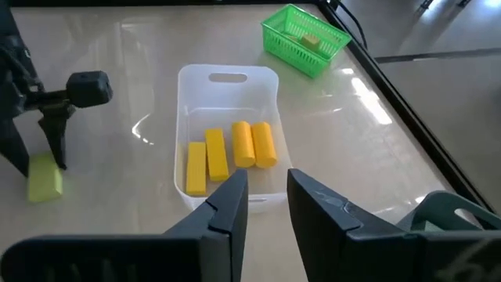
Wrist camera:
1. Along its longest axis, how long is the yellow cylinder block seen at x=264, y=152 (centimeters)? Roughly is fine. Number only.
7
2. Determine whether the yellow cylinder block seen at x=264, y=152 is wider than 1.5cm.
Yes.
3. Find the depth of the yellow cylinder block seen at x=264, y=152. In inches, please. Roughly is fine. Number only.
14
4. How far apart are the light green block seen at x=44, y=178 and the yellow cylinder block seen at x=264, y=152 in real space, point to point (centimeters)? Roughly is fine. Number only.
27
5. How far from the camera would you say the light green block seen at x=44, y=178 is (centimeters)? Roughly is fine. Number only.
30
